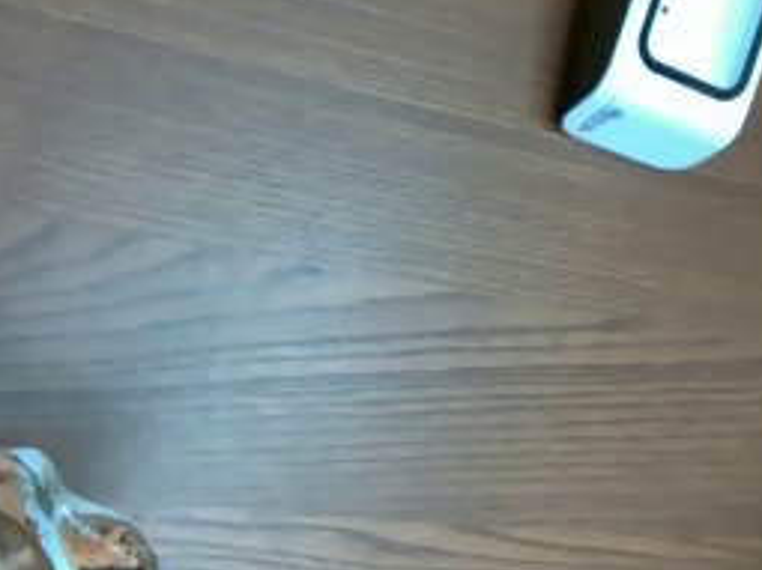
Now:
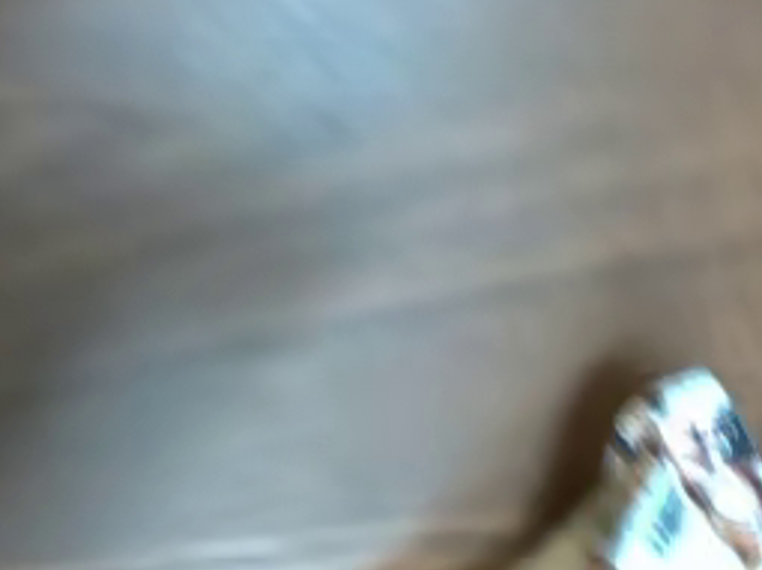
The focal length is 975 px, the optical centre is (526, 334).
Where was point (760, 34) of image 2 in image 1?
[545, 258]
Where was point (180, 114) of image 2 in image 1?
[228, 258]
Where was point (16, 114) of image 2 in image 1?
[145, 246]
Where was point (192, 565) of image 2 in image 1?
[189, 530]
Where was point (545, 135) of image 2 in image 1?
[423, 297]
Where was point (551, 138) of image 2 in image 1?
[426, 299]
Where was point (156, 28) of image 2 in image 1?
[223, 214]
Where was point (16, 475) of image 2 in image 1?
[99, 450]
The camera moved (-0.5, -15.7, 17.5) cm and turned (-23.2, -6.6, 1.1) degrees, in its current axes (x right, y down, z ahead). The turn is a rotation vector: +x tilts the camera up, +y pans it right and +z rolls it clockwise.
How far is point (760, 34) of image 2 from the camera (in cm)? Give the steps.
Same point in image 1: (545, 258)
Lens distortion: small
Corrected for the turn = (545, 258) rotated by (23.2, 6.6, -1.1) degrees = (664, -182)
Parallax in y = -182 − 34 = -216 px
Pixels from centre = -182 − 334 = -516 px
Depth = (focal length × move down − pixels from centre × move ahead) ÷ parallax = (975 × (-15.7) − (-516) × 17.5) ÷ (-216) = (-15307.5 − (-9030)) ÷ (-216) = -6277.5 ÷ (-216) = 29.1 cm
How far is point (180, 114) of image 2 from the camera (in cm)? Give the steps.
Same point in image 1: (228, 258)
Lens distortion: small
Corrected for the turn = (228, 258) rotated by (23.2, 6.6, -1.1) degrees = (315, -162)
Parallax in y = -162 − 114 = -276 px
Pixels from centre = -162 − 334 = -496 px
Depth = (focal length × move down − pixels from centre × move ahead) ÷ parallax = (975 × (-15.7) − (-496) × 17.5) ÷ (-276) = (-15307.5 − (-8680)) ÷ (-276) = -6627.5 ÷ (-276) = 24.0 cm
